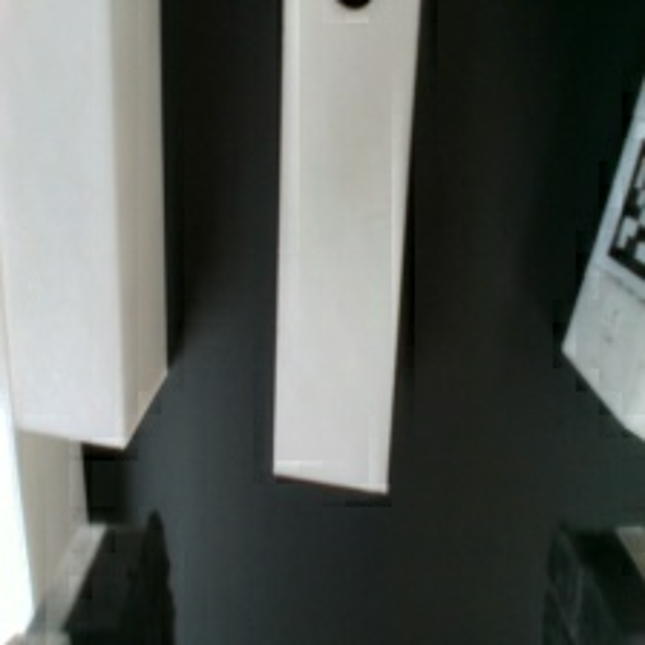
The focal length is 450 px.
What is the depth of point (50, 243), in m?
0.115
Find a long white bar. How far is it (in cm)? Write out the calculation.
Location: (346, 76)
Endpoints: (281, 238), (401, 246)
Size in the image = √((401 − 281)² + (246 − 238)²) = 120 px
Real size ≈ 3.0 cm
Depth = focal length × real size ÷ size in the image = 450 × 3.0 ÷ 120 = 11.2 cm
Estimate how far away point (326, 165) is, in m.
0.109
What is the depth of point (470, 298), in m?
0.143
